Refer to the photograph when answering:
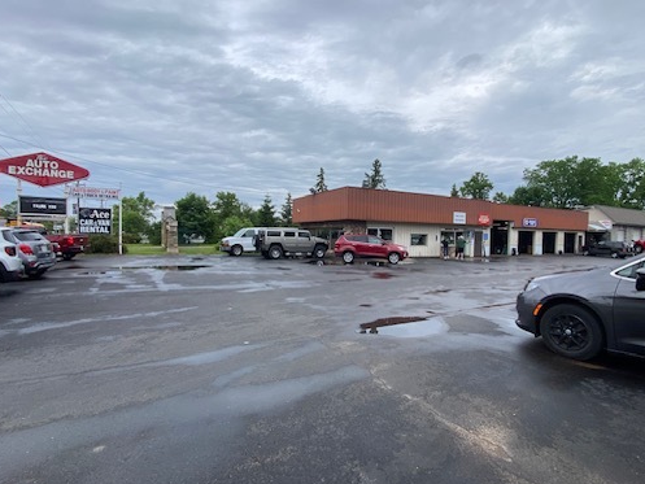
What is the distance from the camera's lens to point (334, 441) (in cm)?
302

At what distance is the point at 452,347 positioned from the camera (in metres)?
5.45

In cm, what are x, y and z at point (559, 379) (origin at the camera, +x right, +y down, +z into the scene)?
(274, 158, 419)

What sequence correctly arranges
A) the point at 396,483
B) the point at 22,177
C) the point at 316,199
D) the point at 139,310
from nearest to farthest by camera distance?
the point at 396,483
the point at 139,310
the point at 22,177
the point at 316,199

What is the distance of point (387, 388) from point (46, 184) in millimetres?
28972

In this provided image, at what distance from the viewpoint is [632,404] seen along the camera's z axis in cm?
358

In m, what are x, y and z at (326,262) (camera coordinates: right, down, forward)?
(0.30, 1.26, 22.75)

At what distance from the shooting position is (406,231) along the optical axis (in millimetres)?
30262

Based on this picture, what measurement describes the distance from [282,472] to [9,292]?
38.0 feet

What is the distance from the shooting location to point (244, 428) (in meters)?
3.25

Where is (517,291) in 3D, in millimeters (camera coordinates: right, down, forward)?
(6135, 1556, 11581)

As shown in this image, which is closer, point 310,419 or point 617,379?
point 310,419

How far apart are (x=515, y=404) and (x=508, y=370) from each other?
948mm

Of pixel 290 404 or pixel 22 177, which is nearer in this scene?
pixel 290 404

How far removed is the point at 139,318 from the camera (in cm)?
750

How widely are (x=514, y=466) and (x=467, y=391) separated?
4.13ft

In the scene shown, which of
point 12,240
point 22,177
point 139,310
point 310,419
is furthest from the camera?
point 22,177

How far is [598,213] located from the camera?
149 feet

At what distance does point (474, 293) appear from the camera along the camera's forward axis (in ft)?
35.9

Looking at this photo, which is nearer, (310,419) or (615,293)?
(310,419)

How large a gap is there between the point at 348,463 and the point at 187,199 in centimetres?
6984

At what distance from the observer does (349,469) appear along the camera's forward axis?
2.66 metres

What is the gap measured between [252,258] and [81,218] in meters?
11.3
